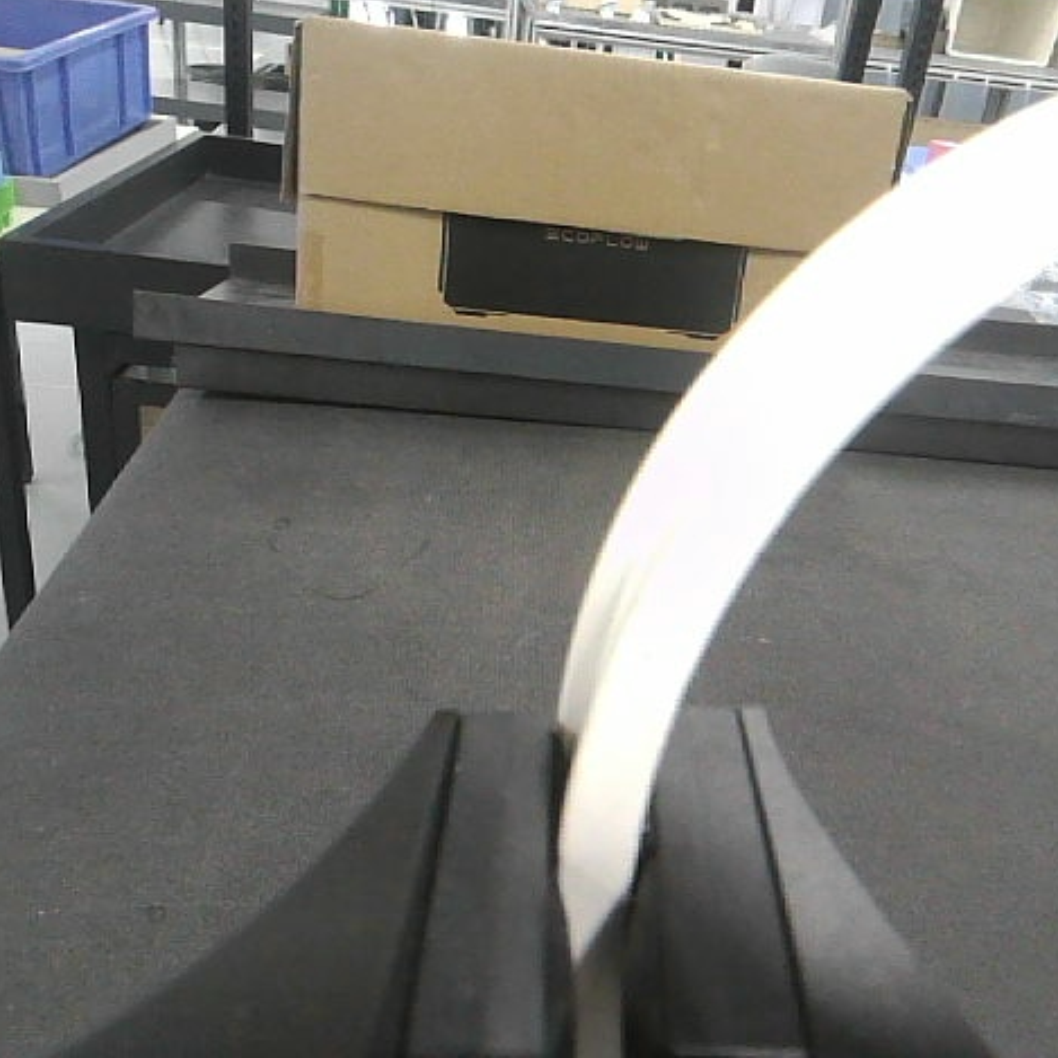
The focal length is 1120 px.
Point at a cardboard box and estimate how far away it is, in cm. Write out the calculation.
Pixel: (578, 188)
Endpoints: (568, 338), (603, 55)
Apparent span = √((603 − 568)² + (338 − 55)²) = 285 px
Real span ≈ 22.0 cm
Distance from the camera = focal length × real span / apparent span = 1120 × 22.0 / 285 = 86.5 cm
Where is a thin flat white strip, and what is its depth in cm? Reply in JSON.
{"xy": [786, 404], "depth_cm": 8.5}
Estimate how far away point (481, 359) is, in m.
0.894
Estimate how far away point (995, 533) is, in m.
0.848
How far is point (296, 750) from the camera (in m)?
0.545
